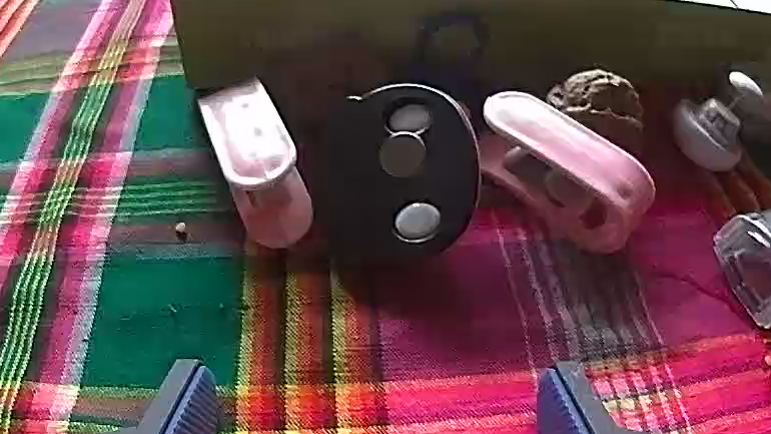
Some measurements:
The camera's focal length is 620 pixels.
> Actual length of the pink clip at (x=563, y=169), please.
It comes to about 43 mm.
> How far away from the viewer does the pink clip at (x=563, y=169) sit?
140 mm or so.
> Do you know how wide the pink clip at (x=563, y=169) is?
I'd say 25 mm.
